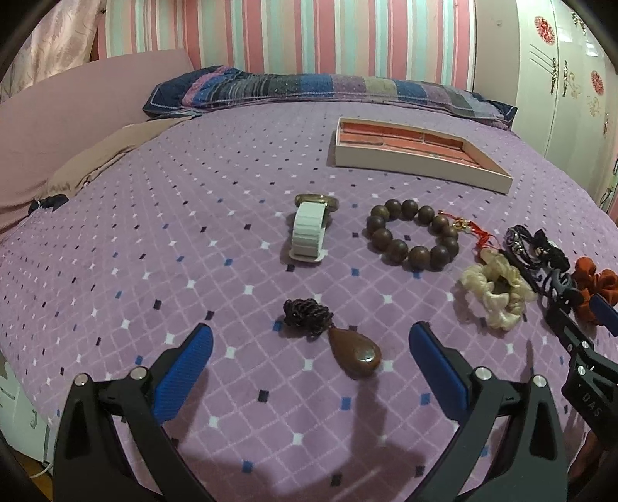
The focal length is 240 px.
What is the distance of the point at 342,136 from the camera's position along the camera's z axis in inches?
18.85

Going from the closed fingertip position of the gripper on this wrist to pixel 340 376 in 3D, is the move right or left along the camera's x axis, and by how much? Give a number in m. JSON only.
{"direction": "right", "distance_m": 0.020}

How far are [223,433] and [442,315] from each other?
169 mm

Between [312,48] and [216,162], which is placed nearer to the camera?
[216,162]

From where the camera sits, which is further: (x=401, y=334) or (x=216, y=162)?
(x=216, y=162)

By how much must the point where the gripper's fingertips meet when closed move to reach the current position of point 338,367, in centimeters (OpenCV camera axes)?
(1.9, 3.8, 0.7)

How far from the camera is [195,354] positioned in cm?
8.9

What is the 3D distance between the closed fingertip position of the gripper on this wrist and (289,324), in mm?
30

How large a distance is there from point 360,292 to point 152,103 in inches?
61.18

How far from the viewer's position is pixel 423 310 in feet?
0.519

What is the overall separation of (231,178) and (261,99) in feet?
3.118

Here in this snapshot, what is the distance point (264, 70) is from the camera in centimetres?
139.2

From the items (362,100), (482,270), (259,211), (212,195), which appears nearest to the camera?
(482,270)

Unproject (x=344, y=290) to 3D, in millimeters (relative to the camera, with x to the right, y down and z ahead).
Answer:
(27, 28, 176)

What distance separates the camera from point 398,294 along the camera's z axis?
170mm

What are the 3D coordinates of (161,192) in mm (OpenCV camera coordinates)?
(-231, -95, 312)

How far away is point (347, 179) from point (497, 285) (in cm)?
23.2

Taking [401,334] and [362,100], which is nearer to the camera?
[401,334]

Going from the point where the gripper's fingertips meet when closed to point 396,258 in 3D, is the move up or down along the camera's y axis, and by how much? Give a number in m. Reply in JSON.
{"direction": "up", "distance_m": 0.031}

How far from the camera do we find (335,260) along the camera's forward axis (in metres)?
0.199

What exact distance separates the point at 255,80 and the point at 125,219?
1.200m

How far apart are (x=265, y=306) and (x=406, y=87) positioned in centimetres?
129.8

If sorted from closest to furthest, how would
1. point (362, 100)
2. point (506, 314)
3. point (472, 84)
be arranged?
point (506, 314) < point (362, 100) < point (472, 84)

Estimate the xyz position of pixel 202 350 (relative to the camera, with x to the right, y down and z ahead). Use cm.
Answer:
(-5.0, 4.6, 9.8)

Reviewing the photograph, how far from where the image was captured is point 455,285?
0.171 metres

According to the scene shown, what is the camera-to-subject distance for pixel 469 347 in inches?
5.19

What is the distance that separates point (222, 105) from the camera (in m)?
1.018
